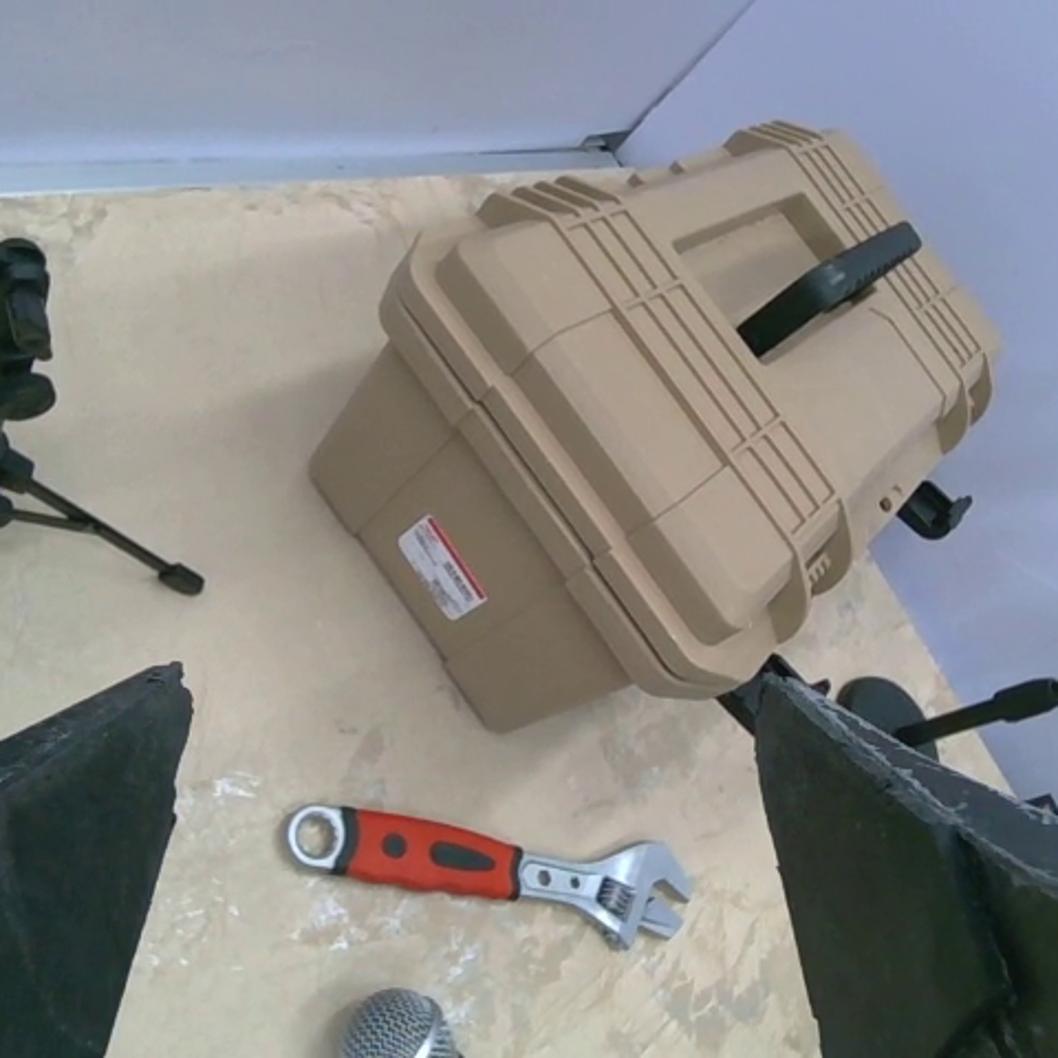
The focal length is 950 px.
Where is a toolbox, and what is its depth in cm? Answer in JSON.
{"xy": [609, 479], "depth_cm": 40.7}
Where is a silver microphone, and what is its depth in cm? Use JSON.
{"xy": [395, 1008], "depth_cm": 42.6}
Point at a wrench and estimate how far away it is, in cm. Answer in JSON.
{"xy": [389, 849], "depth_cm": 49.0}
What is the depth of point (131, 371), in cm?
53.0
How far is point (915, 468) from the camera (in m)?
0.589
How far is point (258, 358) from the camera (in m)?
0.582
